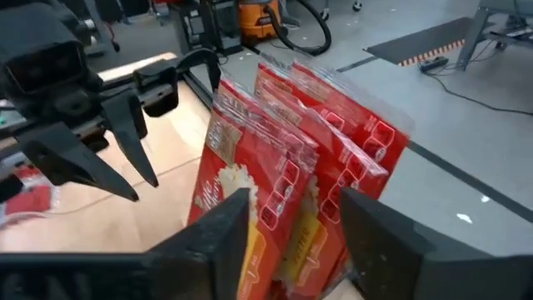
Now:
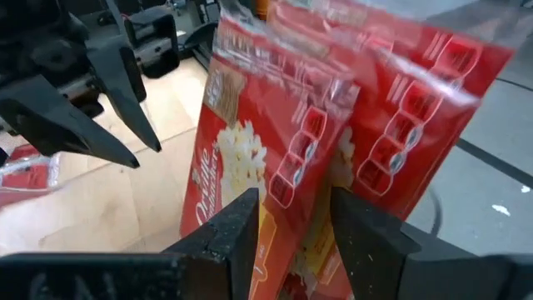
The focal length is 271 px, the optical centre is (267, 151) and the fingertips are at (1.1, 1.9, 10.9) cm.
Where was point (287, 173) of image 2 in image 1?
[272, 205]
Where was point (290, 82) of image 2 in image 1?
[274, 140]
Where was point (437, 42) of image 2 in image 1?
[372, 122]
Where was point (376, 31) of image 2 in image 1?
[335, 108]
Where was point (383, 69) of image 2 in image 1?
[336, 140]
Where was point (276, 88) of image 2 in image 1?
[264, 143]
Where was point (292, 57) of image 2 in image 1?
[276, 123]
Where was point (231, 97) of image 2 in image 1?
[229, 144]
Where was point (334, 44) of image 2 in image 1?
[305, 115]
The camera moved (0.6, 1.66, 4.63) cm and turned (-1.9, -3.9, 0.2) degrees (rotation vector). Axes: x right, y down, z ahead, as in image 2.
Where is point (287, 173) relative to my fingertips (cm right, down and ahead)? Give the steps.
Same point in image 1: (272, 205)
Lens distortion: small
Corrected for the turn = (272, 205) rotated by (1.9, 3.9, -0.2) degrees = (291, 196)
Shift in y = 196 − 173 = 23 px
Pixels from centre = 196 − 151 = 45 px
Depth = (focal length × move down − pixels from centre × move ahead) ÷ shift = (271 × 1.66 − 45 × 4.63) ÷ 23 = (449.86 − 208.35) ÷ 23 = 241.51 ÷ 23 = 10.5 cm
Right of the camera = (x − centre x) × depth ÷ focal length = (287 − 267) × 10.5 ÷ 271 = 0.8 cm
Down from the camera = (y − centre y) × depth ÷ focal length = (173 − 151) × 10.5 ÷ 271 = 0.9 cm
From the fingertips = (right, down, depth) − fingertips = (0.8, 0.9, 10.5) − (1.1, 1.9, 10.9) = (-0.3, -1.0, -0.4) cm
Is that point where the fingertips would close? maybe
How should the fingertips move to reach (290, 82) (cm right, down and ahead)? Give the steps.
Same point in image 1: (274, 140)
Lens distortion: small
Corrected for the turn = (274, 140) rotated by (1.9, 3.9, -0.2) degrees = (292, 131)
Shift in y = 131 − 82 = 49 px
Pixels from centre = 131 − 151 = -20 px
Depth = (focal length × move down − pixels from centre × move ahead) ÷ shift = (271 × 1.66 − (-20) × 4.63) ÷ 49 = (449.86 − (-92.6)) ÷ 49 = 542.46 ÷ 49 = 11.1 cm
Right of the camera = (x − centre x) × depth ÷ focal length = (290 − 267) × 11.1 ÷ 271 = 0.9 cm
Down from the camera = (y − centre y) × depth ÷ focal length = (82 − 151) × 11.1 ÷ 271 = -2.8 cm
From the fingertips = (right, down, depth) − fingertips = (0.9, -2.8, 11.1) − (1.1, 1.9, 10.9) = (-0.2, -4.7, 0.2) cm
Is that point where the fingertips would close? no
